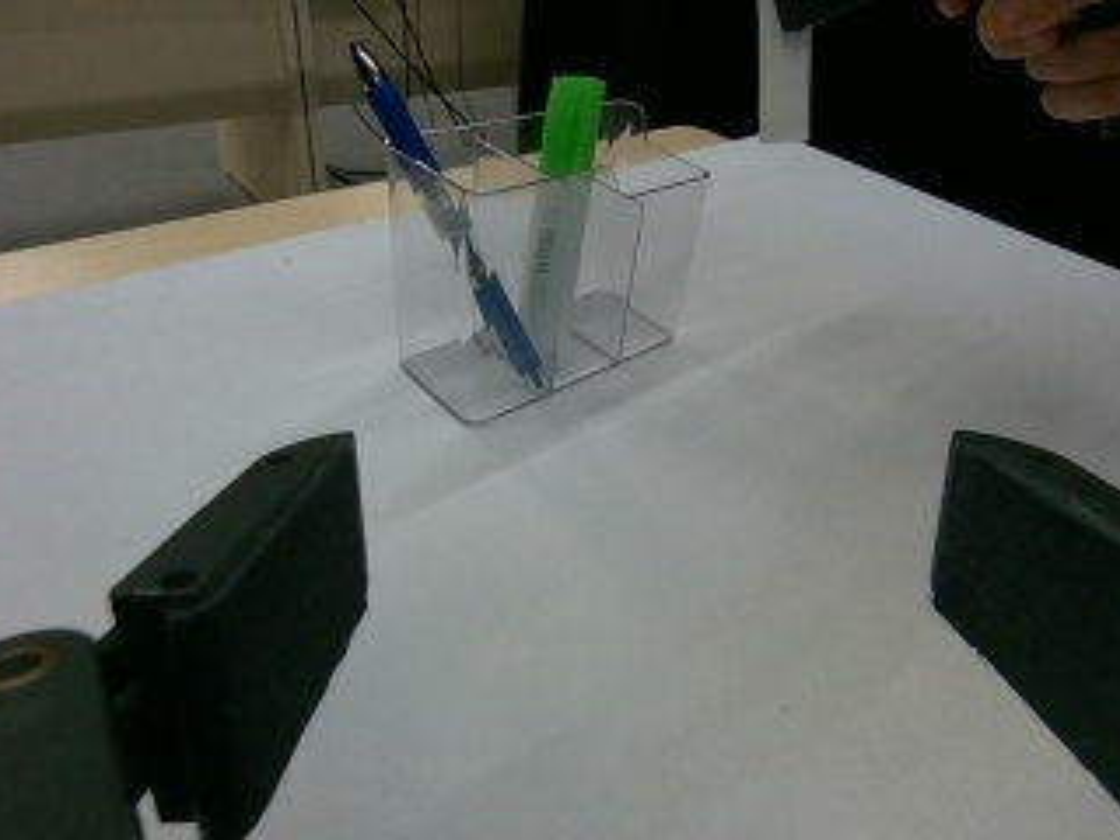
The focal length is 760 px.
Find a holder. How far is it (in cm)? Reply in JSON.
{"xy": [579, 239], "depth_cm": 29.3}
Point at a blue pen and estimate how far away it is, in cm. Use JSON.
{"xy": [449, 218], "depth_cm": 26.7}
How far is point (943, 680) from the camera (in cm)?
24.1
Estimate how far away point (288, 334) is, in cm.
35.6
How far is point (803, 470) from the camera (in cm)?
31.6
